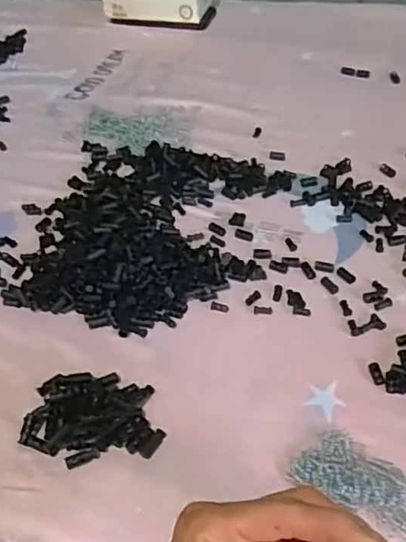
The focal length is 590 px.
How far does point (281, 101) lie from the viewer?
0.81 metres

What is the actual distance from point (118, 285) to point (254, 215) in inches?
7.21

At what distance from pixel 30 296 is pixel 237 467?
0.854 feet

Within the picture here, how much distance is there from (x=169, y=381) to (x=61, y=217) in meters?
0.26

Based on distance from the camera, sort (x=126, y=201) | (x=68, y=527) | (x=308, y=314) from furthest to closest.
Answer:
(x=126, y=201) → (x=308, y=314) → (x=68, y=527)

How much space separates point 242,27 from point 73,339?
0.68m

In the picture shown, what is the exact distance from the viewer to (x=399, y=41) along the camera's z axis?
910mm

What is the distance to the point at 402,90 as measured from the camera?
0.82 metres

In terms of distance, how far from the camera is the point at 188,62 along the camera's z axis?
3.016ft

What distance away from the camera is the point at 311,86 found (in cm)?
83.6

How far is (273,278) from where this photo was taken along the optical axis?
0.57m

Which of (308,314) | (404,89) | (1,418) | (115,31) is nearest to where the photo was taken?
(1,418)

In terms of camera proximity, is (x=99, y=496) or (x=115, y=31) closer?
(x=99, y=496)

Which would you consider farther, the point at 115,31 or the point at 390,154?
the point at 115,31

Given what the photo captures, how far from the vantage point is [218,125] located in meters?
0.78

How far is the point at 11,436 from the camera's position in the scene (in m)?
0.46

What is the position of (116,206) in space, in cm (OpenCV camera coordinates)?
(-9.2, -6.8, 63.8)

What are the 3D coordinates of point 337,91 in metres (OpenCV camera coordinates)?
(0.184, -0.244, 0.825)

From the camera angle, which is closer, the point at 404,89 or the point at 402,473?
the point at 402,473

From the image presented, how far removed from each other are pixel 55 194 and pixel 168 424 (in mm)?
345

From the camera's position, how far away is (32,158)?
74.9 cm

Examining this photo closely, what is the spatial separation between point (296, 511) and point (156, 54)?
83.9 cm

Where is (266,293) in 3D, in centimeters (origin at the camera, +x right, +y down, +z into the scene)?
(6.0, 2.2, 55.9)
